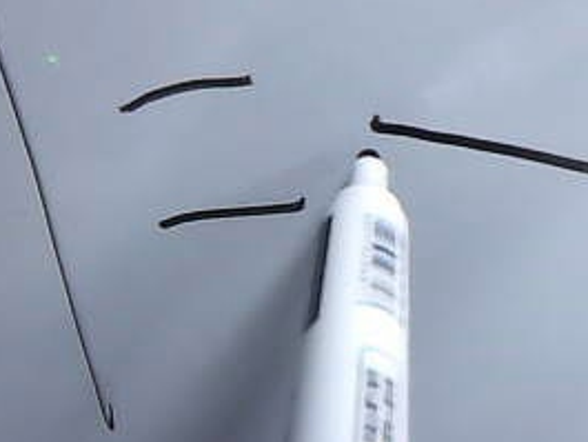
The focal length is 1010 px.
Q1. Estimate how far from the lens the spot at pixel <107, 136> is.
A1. 22.6 cm.

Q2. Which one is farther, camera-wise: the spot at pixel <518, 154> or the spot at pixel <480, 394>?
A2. The spot at pixel <480, 394>.

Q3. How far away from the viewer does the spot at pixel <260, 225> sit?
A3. 22.1 cm.

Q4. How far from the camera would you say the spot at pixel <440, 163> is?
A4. 19.5 cm.

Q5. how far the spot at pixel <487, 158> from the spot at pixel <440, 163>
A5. 1.0 cm.

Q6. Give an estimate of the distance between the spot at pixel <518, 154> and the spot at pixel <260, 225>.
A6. 6.1 cm.

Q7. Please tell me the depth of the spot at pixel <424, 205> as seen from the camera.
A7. 20.1 cm.

